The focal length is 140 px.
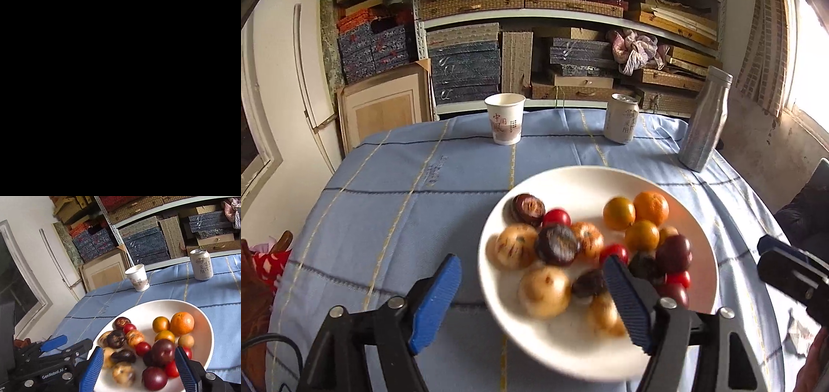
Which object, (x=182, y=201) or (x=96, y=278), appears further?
(x=96, y=278)

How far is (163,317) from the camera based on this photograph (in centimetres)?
26.4

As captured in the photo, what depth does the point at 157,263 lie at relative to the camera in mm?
1352

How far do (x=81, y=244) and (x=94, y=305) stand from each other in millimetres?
1301

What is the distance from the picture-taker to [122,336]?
268 mm

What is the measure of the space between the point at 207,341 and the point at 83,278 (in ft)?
5.299

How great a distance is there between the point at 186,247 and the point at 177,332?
117.1 centimetres

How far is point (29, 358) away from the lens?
14.0 cm

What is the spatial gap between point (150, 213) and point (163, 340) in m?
1.203

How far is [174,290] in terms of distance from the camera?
0.411 m

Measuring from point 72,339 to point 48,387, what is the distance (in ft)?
1.362

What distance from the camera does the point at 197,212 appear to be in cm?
91.7

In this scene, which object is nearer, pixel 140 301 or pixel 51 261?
pixel 140 301

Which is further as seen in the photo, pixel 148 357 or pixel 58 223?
pixel 58 223

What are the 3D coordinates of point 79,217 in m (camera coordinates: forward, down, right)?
(1.564, -0.993, -0.546)

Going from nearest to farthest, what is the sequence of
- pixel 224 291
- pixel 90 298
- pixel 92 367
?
pixel 92 367
pixel 224 291
pixel 90 298

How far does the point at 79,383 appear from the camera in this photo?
0.229 feet

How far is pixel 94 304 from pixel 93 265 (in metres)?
1.039

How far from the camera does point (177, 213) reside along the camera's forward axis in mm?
1131

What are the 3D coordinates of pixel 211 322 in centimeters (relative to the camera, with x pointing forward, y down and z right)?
(23.9, 5.4, 18.5)

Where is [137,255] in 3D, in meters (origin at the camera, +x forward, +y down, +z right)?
(1.392, -0.398, 0.164)

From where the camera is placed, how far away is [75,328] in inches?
19.95

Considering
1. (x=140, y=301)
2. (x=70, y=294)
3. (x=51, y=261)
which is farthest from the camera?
(x=70, y=294)
